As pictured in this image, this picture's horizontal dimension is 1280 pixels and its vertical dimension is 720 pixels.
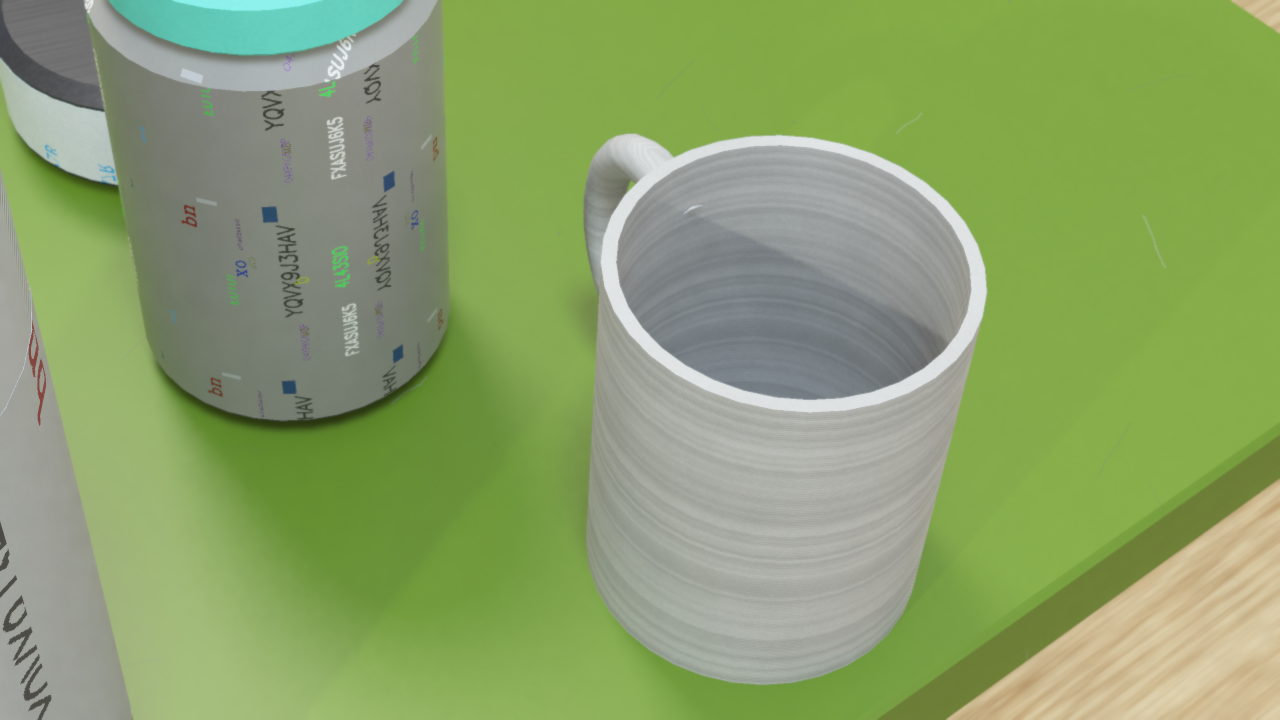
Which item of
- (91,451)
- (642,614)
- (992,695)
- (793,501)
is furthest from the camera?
(992,695)

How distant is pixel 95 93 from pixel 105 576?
13.1 centimetres

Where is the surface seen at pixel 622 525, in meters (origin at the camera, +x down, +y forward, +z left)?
(0.035, 0.441, 0.004)

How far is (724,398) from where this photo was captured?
1.278 feet

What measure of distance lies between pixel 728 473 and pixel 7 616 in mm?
144

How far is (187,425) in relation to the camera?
1.631 ft

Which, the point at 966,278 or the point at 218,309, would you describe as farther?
the point at 218,309

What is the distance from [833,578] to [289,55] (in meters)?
0.15

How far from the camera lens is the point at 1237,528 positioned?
1.54 meters

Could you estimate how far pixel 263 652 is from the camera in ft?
1.49

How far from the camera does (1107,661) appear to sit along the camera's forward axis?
1.46 meters

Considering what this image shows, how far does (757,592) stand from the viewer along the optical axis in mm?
431

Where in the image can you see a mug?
(750,481)

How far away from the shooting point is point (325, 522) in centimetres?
48.0

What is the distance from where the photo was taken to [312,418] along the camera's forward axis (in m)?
0.49

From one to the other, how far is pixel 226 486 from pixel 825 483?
0.511ft

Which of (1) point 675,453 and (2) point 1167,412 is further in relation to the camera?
(2) point 1167,412

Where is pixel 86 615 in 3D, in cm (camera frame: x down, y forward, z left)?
(4.3, 34.9, 9.3)
